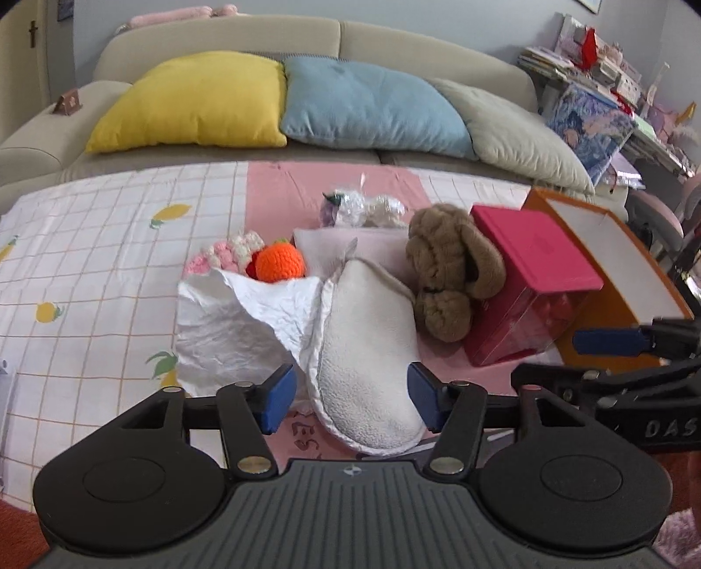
From where the picture was taken, point 203,519 is about 4.2 cm away.
From where the picture was taken, point 166,107 is about 47.6 cm away.
In this image, the depth of point 483,359 is roughly 30.7 cm.
